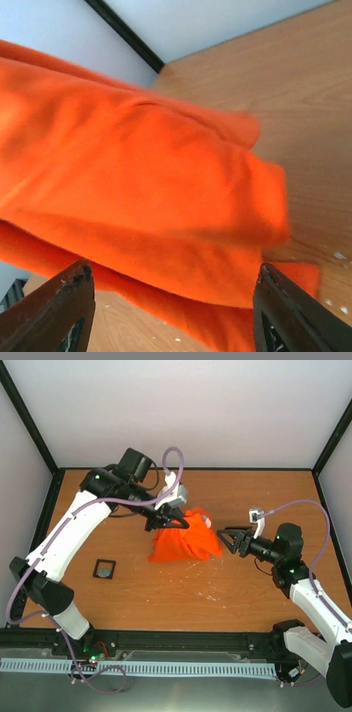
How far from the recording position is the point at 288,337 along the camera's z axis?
7.0 cm

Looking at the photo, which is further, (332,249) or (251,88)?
(251,88)

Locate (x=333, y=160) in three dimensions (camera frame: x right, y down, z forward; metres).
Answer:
(0.164, -0.016, 0.301)

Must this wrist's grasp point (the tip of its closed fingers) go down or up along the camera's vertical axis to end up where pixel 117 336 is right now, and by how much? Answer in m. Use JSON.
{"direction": "down", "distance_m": 0.182}

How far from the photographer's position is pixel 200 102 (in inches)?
22.29

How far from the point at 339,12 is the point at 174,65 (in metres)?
0.439

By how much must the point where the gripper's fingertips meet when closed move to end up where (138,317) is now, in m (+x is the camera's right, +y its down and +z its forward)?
(-0.048, 0.152, 0.275)

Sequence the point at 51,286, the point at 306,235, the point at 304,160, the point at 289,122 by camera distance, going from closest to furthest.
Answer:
the point at 51,286 < the point at 306,235 < the point at 304,160 < the point at 289,122

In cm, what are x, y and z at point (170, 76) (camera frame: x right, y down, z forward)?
(-1.5, -26.2, 75.5)

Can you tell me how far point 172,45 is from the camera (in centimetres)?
79.2

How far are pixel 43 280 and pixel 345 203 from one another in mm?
614

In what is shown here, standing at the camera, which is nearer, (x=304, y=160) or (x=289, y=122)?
(x=304, y=160)

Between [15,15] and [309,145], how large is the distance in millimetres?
736

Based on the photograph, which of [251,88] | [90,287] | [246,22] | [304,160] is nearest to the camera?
[90,287]

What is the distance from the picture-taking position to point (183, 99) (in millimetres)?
628

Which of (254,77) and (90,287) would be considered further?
(254,77)

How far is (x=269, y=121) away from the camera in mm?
400

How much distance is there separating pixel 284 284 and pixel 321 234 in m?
0.221

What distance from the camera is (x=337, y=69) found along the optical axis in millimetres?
363

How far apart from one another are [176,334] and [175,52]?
725 millimetres

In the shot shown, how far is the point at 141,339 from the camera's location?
34.8 centimetres

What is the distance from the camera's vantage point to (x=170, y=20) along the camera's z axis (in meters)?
0.707

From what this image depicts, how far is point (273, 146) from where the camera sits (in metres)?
0.370

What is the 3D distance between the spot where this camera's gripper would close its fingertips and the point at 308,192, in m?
0.247

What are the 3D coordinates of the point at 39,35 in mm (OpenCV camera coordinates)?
(-346, -359, 714)

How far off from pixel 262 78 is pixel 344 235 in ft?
0.974

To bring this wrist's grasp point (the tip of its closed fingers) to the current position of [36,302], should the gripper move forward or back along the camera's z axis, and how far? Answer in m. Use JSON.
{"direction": "back", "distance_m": 0.032}
